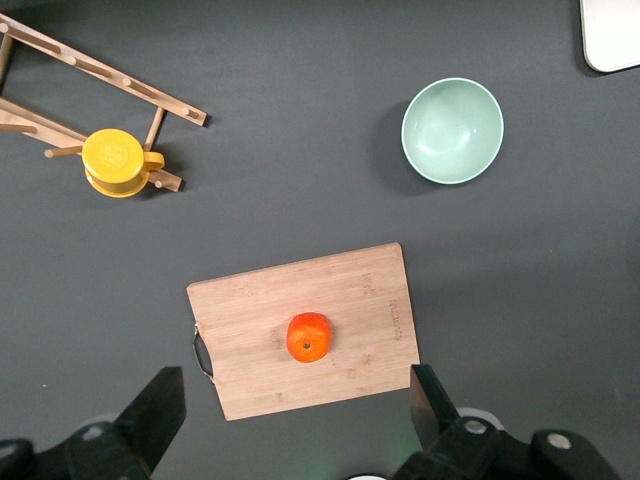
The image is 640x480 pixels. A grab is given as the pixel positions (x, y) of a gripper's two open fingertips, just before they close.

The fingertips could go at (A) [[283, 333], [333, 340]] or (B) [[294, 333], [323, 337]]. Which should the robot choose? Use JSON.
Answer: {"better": "A", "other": "too_narrow"}

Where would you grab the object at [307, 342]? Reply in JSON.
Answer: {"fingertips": [[280, 333], [336, 336]]}

